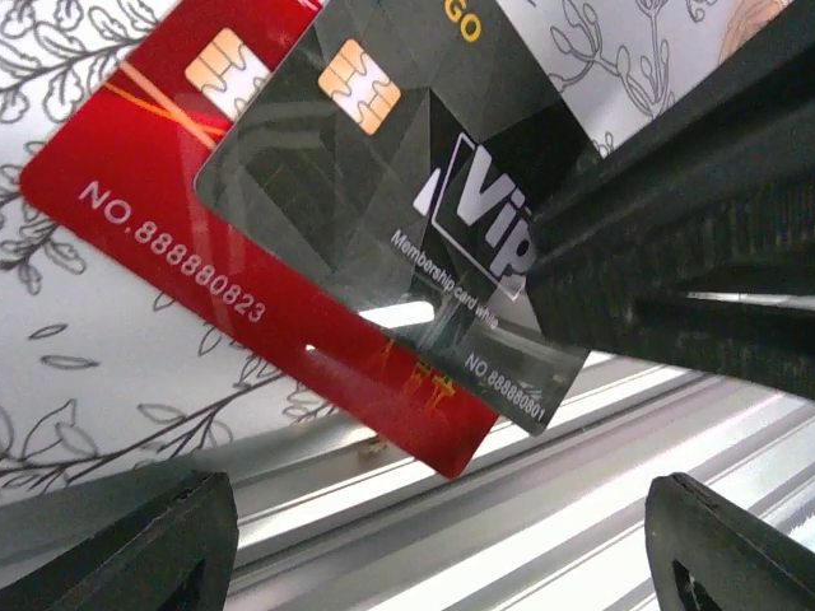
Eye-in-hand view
A curtain drawn across the picture starting from the right side would cover which first, the black VIP credit card at column 391, row 158 or the red VIP card at column 110, row 177?
A: the black VIP credit card
B: the red VIP card
A
If the red VIP card at column 110, row 177 slides left in the image, does the sideways gap between it and the black VIP credit card at column 391, row 158 get smaller?
A: yes
B: no
B
